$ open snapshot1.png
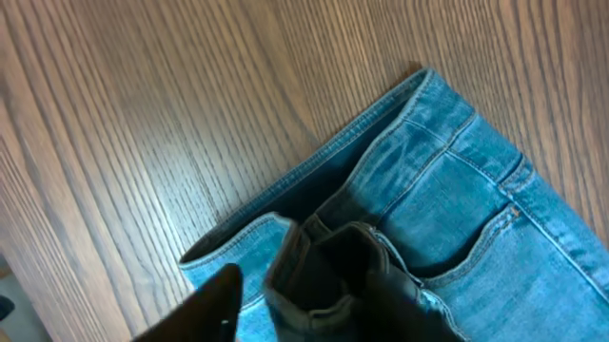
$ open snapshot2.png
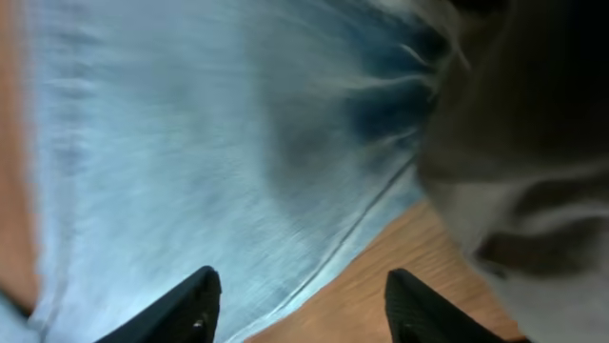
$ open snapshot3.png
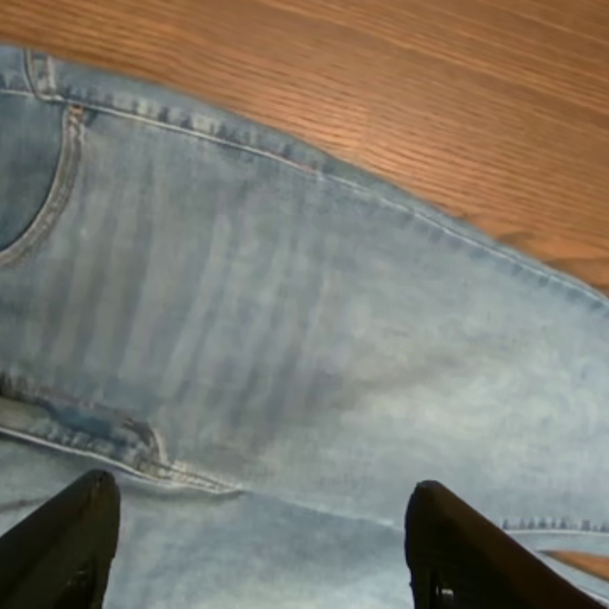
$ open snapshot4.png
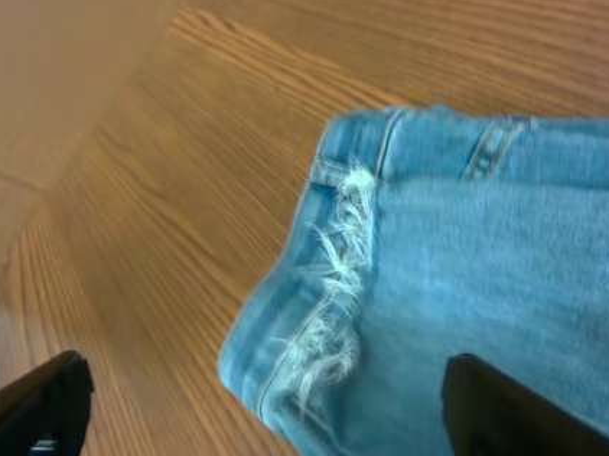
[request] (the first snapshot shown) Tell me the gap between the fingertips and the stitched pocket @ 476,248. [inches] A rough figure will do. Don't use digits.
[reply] six inches
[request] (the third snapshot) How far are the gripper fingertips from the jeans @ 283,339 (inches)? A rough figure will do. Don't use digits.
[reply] ten inches
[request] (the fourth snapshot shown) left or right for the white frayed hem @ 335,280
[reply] right
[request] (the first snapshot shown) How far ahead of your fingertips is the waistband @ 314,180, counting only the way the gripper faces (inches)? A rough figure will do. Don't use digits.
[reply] four inches
